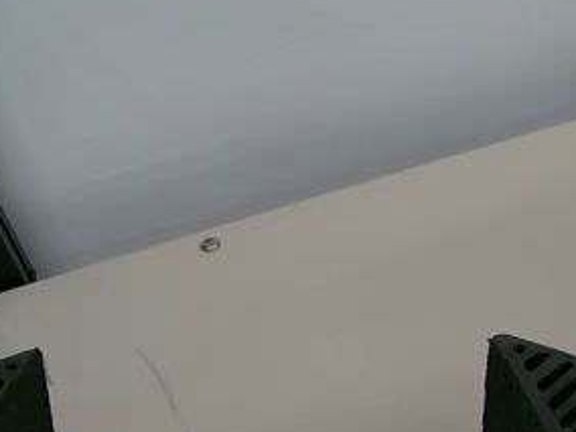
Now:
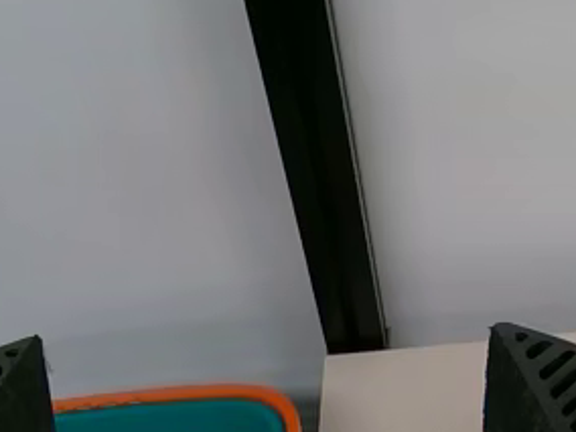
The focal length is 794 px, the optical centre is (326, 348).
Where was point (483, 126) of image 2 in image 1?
[55, 28]
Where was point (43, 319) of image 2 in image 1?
out of view
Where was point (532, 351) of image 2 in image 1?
on the gripper
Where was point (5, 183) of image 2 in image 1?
out of view
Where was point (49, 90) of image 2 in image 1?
out of view
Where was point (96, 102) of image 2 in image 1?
out of view
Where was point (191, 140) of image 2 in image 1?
out of view
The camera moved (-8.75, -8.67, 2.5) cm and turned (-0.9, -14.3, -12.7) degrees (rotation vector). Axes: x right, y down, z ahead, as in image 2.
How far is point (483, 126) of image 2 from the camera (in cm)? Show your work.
Same point in image 1: (55, 28)
Lens distortion: small
Without the rotation = (55, 28) rotated by (0.9, 14.3, 12.7) degrees = (335, -2)
Disparity in x = 335 − 483 = -148 px
Pixels from centre = 335 − 326 = 9 px
Depth = (focal length × move right − pixels from centre × move ahead) ÷ disparity = (794 × (-8.75) − 9 × 2.5) ÷ (-148) = (-6947.5 − 22.5) ÷ (-148) = -6970 ÷ (-148) = 47.1 cm
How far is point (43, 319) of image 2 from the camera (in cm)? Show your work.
Same point in image 1: out of view, so can't triangulate
Estimated depth ≈ 58.7 cm
